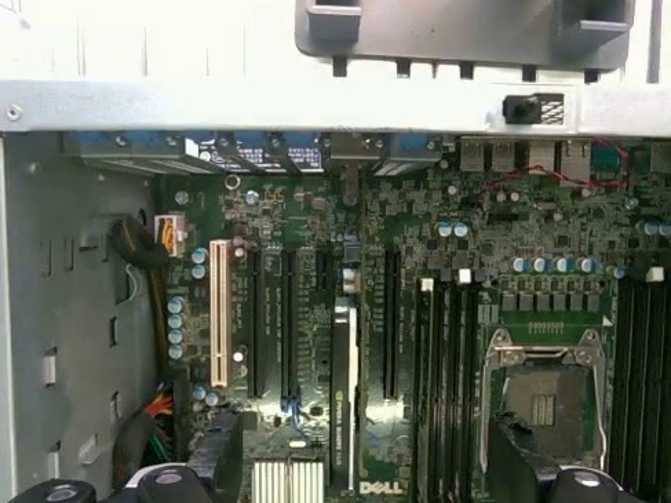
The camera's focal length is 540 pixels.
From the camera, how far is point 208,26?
It's 0.339 m away.

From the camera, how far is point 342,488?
It's 0.329 m away.

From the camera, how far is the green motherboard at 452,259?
It's 0.323 m away.

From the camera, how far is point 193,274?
It's 0.320 m away.

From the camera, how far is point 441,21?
It's 0.333 m away.

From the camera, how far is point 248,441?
It's 0.334 m away.

